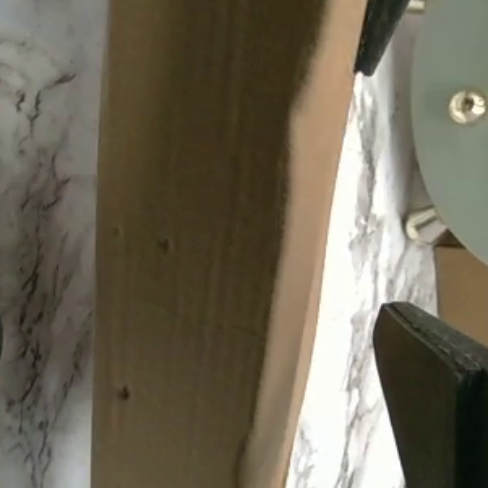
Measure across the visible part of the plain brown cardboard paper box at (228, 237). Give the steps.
True size ≈ 4.7 cm
Edge pixels: (98, 231), (323, 243)
Size in pixels = √((323 - 98)² + (243 - 231)²) = 225 px
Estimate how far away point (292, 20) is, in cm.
11.0
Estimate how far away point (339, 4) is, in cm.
11.0
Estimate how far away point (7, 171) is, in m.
0.23
